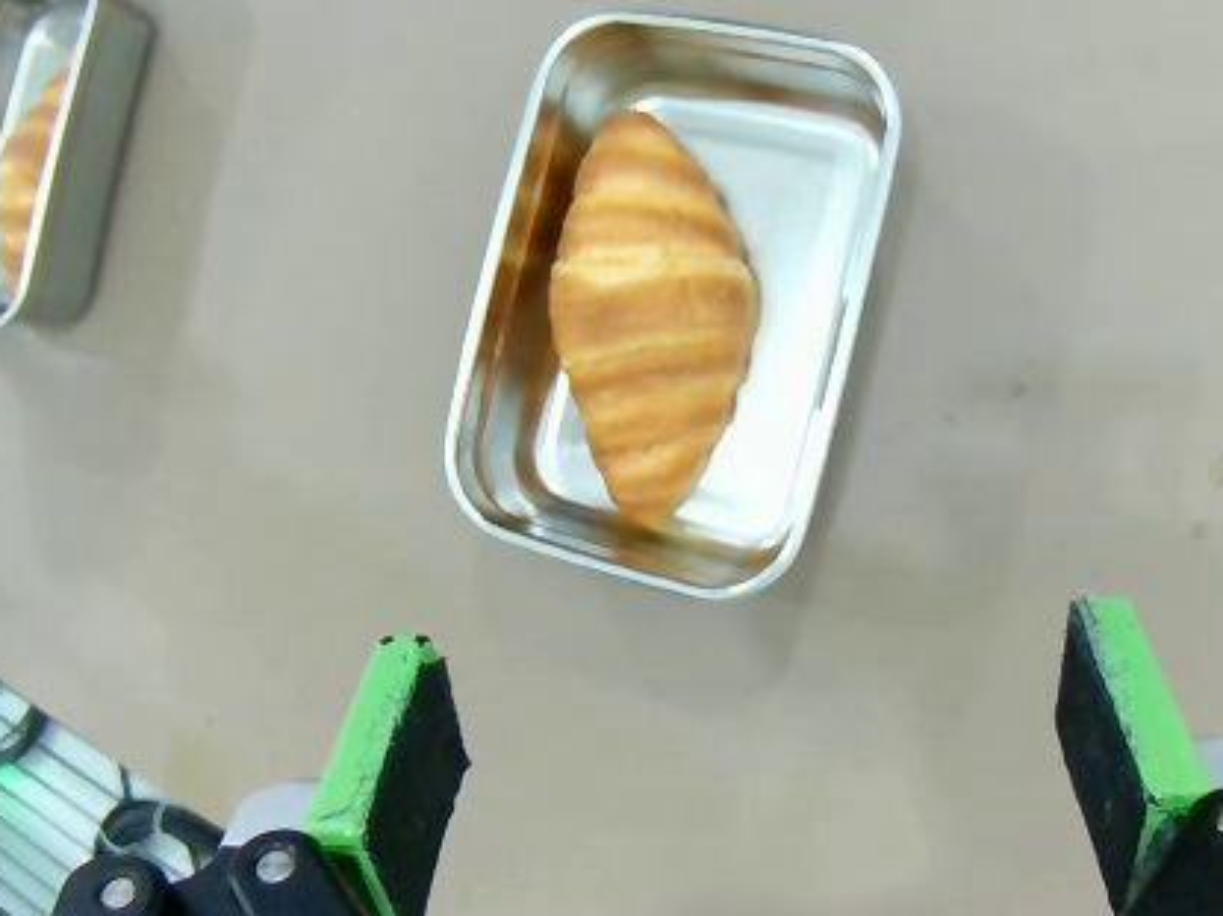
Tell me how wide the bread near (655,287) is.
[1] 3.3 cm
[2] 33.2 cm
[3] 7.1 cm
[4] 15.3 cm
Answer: [3] 7.1 cm
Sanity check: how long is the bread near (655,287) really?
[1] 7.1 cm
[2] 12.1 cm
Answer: [2] 12.1 cm
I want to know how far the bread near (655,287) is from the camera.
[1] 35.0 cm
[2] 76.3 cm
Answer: [1] 35.0 cm
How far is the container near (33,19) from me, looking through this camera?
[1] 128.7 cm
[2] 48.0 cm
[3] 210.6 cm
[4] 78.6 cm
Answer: [2] 48.0 cm
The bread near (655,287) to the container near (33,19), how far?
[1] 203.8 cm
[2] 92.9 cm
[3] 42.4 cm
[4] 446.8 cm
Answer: [3] 42.4 cm
